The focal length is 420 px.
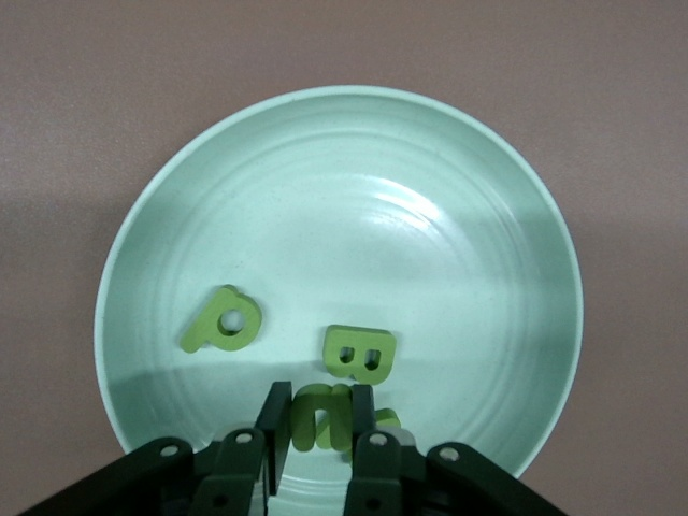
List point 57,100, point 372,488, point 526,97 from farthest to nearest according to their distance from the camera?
point 526,97
point 57,100
point 372,488

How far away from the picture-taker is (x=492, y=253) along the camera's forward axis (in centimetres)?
18.8

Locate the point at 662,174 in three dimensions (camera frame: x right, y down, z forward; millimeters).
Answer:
(157, -44, 206)

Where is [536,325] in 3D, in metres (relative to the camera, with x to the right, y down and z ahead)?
(0.086, 0.028, 0.189)

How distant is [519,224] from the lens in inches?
7.09

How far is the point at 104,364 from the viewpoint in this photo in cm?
15.1

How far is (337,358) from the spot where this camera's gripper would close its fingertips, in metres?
0.03

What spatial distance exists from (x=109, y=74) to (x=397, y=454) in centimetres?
17.3

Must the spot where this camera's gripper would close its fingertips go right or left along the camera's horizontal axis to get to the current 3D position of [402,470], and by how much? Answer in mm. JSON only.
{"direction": "right", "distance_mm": 25}

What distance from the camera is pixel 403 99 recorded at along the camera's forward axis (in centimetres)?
15.5

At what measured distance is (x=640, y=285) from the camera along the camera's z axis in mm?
213

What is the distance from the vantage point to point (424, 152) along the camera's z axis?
172mm

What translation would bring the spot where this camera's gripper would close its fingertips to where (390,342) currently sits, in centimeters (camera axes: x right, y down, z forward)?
(2.9, -2.7, 1.9)

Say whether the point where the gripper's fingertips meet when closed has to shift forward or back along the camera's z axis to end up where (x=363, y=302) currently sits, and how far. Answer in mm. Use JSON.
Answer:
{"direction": "forward", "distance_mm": 22}

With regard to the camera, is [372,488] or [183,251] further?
[183,251]

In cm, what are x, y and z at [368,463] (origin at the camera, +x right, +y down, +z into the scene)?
(0.5, 5.1, 10.5)

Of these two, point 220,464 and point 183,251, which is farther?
point 183,251

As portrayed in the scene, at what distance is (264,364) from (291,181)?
0.264 feet

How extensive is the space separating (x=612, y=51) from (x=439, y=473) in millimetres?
202

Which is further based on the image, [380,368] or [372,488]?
[380,368]

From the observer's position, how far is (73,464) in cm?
18.2

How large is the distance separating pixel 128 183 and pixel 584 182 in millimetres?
206

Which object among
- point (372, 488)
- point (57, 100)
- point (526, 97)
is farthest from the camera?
point (526, 97)

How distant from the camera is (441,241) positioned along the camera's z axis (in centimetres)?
18.6

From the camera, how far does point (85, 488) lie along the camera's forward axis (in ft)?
0.31

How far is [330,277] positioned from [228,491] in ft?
0.34

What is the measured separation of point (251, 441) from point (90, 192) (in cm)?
12.1
